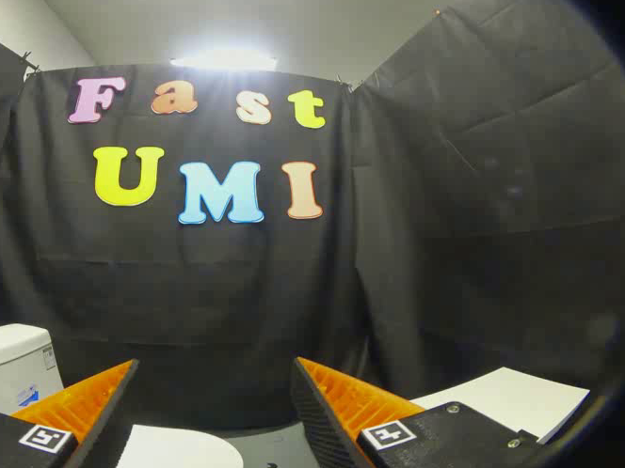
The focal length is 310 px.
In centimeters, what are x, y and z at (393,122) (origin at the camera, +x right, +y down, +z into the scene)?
(39.0, -55.0, 126.2)

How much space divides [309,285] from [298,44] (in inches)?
103.74

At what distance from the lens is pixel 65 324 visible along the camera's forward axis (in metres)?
0.88

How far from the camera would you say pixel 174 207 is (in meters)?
1.18

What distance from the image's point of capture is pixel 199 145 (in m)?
1.29

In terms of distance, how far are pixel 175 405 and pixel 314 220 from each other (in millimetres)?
1075

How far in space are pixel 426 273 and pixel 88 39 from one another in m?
3.68

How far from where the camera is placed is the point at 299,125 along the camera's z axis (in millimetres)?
1483

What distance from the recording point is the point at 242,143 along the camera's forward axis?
1.36 meters

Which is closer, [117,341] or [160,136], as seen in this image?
[117,341]

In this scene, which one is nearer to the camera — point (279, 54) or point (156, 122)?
point (156, 122)

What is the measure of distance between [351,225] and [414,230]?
0.34 meters

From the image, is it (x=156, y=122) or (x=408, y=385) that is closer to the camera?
(x=408, y=385)

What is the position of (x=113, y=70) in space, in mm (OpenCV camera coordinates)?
(-1028, -1089, 1231)

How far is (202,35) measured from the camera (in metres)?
2.26

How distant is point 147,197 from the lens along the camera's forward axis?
115.3cm

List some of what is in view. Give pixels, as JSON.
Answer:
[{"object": "toilet", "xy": [138, 458]}]

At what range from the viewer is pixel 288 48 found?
252.9cm
